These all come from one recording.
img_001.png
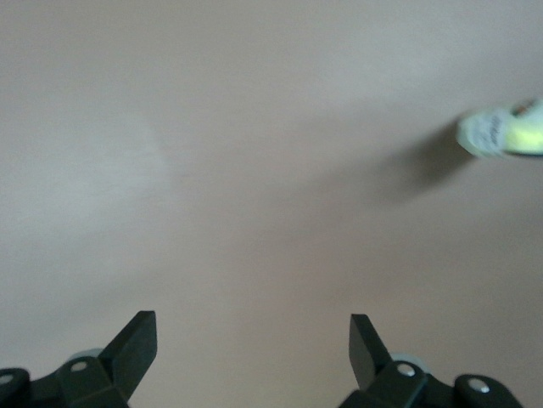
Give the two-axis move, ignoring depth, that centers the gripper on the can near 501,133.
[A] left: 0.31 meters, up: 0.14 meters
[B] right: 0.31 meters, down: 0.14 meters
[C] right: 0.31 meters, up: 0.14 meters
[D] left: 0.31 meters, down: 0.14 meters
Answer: [C]
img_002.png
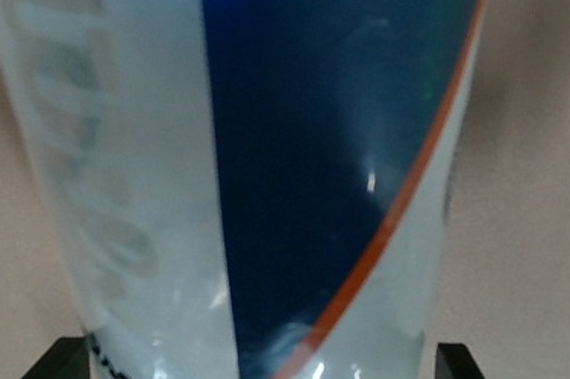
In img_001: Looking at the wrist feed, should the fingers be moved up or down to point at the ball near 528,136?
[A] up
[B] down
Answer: [A]
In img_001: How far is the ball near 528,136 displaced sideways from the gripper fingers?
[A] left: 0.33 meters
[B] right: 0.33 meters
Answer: [B]
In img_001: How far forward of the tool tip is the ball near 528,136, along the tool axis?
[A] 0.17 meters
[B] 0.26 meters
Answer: [B]
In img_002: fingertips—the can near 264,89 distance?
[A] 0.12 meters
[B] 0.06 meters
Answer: [A]
